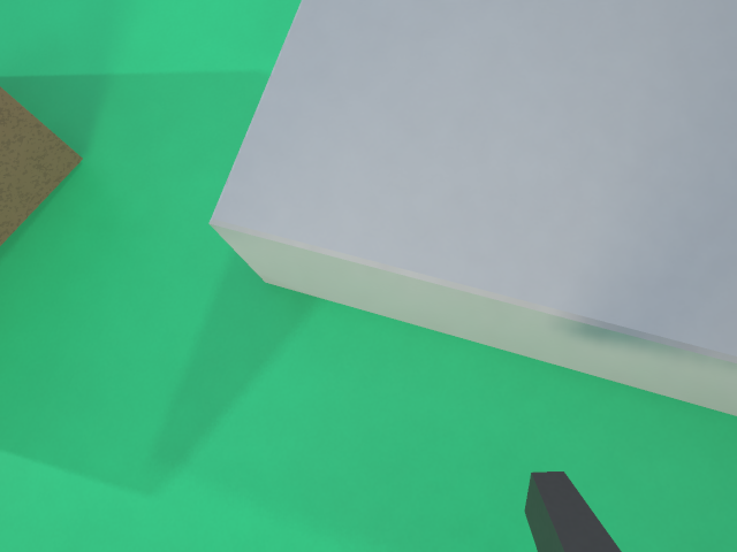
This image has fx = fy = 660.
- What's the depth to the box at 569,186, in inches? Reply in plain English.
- Close to 4.2 inches.
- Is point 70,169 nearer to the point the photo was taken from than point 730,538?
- no
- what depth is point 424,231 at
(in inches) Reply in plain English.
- 4.3 inches, roughly.
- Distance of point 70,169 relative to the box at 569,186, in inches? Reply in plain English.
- Roughly 4.8 inches in a straight line.
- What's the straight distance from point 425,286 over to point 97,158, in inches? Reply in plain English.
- 4.0 inches or so.
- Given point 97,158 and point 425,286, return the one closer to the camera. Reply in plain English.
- That's point 425,286.
